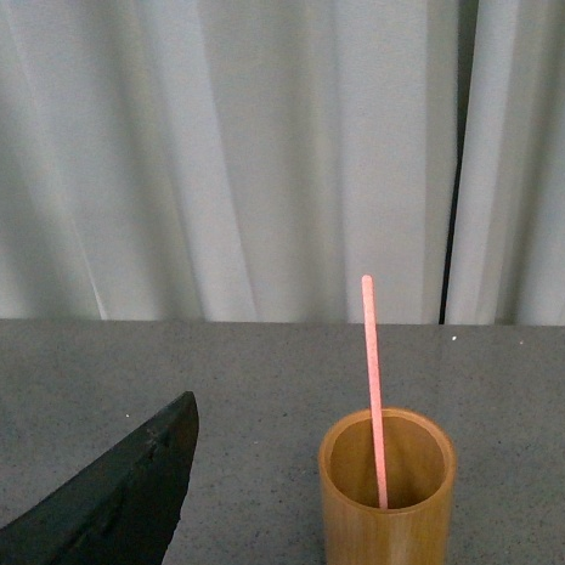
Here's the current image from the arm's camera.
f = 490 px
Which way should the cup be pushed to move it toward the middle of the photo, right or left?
Left
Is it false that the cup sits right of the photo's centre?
No
